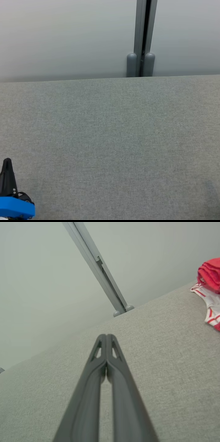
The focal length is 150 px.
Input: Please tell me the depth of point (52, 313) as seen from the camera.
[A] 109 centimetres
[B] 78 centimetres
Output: B
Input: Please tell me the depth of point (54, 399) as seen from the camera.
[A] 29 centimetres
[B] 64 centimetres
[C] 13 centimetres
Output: A
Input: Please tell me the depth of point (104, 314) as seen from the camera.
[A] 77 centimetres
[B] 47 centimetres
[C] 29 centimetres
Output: A
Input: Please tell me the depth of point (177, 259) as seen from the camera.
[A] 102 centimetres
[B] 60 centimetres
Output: B
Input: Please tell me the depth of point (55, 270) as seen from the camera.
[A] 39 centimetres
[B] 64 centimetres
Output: B
